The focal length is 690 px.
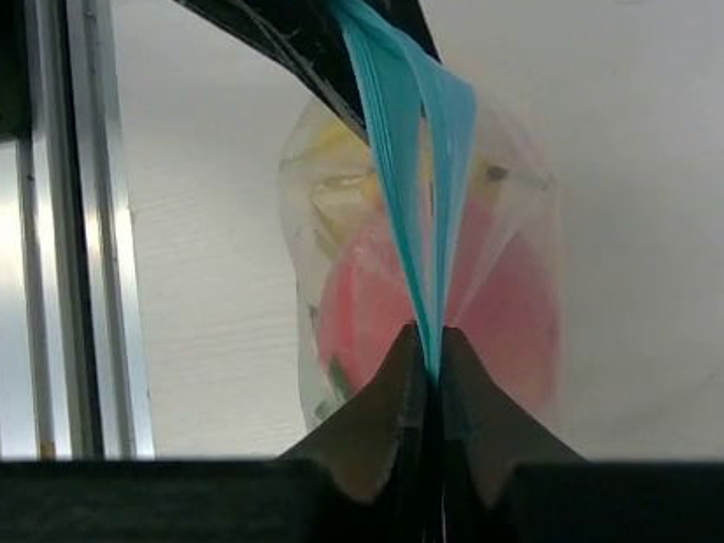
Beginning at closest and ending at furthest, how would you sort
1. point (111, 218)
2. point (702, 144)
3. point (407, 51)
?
point (407, 51) → point (702, 144) → point (111, 218)

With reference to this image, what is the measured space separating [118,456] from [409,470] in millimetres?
362

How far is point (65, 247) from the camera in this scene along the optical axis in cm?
41.8

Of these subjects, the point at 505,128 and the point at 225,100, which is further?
the point at 225,100

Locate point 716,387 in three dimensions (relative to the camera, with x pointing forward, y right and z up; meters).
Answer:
(0.369, 0.200, -0.066)

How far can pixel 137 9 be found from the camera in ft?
1.417

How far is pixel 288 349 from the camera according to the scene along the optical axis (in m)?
0.395

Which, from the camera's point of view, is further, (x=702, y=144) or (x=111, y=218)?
(x=111, y=218)

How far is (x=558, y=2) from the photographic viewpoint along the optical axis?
1.332 ft

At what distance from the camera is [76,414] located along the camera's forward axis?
404mm

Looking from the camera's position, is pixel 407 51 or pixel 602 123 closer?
pixel 407 51

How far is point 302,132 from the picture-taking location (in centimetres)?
40.0

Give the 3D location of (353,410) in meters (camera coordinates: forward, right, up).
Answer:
(0.097, -0.001, -0.019)

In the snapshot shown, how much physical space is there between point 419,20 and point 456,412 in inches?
2.82

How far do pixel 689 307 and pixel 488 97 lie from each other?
0.557 ft

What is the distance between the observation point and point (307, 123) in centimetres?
40.1

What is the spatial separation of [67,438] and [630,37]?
1.318 ft

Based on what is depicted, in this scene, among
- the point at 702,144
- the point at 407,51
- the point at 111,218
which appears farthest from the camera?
the point at 111,218

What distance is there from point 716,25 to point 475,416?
0.401 metres

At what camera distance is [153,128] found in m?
0.421

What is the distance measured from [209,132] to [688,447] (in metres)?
0.330

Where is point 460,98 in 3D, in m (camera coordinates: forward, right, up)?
(0.130, 0.019, 0.033)

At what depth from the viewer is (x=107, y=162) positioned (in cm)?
42.2
